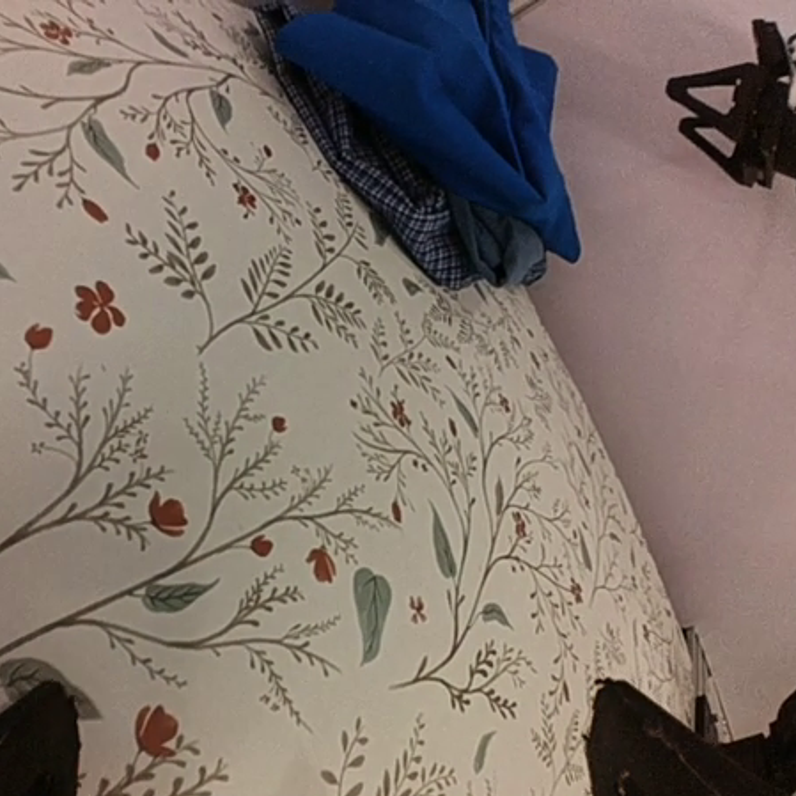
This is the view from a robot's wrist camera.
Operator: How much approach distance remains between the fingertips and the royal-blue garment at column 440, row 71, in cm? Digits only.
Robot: 27.1
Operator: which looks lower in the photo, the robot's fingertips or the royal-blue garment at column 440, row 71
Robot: the robot's fingertips
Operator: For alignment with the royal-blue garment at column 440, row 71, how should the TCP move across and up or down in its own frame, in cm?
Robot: right by 5.6, up by 13.2
